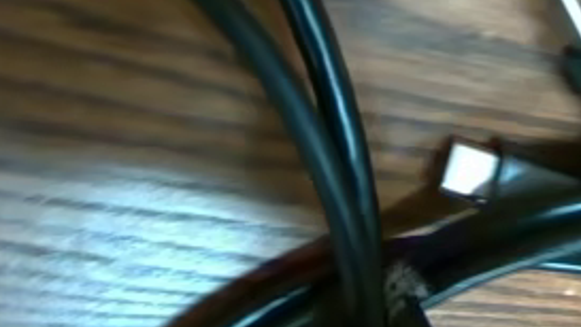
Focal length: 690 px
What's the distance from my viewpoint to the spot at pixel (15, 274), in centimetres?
around 10.5 centimetres

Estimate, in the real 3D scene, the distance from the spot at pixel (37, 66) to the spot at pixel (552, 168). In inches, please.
around 2.9 inches

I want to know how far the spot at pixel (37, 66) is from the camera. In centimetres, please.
around 8.9 centimetres

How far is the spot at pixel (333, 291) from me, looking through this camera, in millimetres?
around 108 millimetres

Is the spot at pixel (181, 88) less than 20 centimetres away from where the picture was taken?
yes

